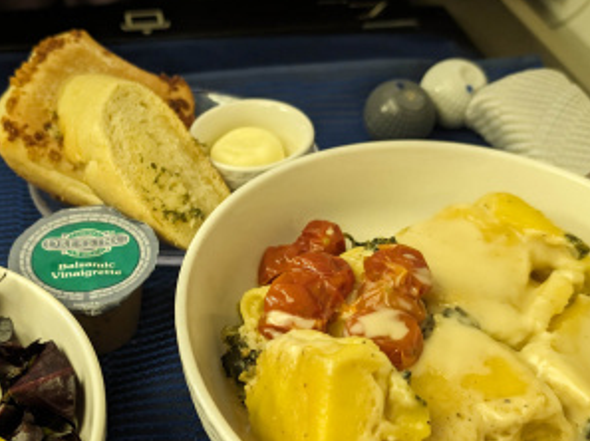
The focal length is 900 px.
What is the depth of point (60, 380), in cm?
24.4
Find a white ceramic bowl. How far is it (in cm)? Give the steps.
Pixel: (255, 118)
Edges: (191, 134), (312, 132)
Size in the image = √((312 − 191)² + (134 − 132)²) = 121 px
Real size ≈ 4.9 cm
Distance = focal length × real size ÷ size in the image = 900 × 4.9 ÷ 121 = 36.4 cm
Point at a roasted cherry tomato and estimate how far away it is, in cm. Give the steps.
Pixel: (306, 294)
Edges: (261, 330), (346, 263)
Size in the image = √((346 − 261)² + (330 − 263)²) = 108 px
Real size ≈ 3.2 cm
Distance = focal length × real size ÷ size in the image = 900 × 3.2 ÷ 108 = 26.7 cm
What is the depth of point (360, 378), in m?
0.225
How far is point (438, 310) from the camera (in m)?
0.266
